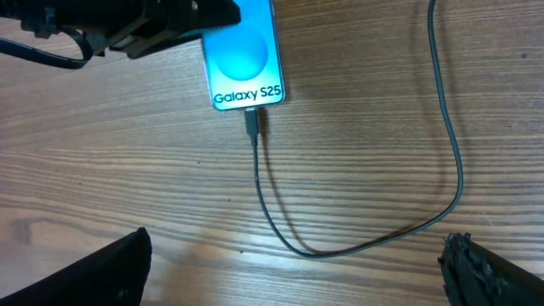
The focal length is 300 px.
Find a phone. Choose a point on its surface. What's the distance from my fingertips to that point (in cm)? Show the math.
Where the fingertips would meet: at (296, 248), depth ≈ 9.5 cm
Phone: at (246, 85), depth ≈ 29.0 cm
Ahead = object depth - fingertip depth = 29.0 - 9.5 = 19.5 cm
Right of the fingertips ≈ -4.7 cm
Down from the fingertips ≈ -8.4 cm
Total distance = sqrt(ahead^2 + right^2 + down^2) = sqrt(19.5^2 + (-4.7)^2 + (-8.4)^2) = 21.7 cm
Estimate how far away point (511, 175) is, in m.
0.240
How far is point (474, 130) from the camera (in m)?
0.243
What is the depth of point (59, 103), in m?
0.393
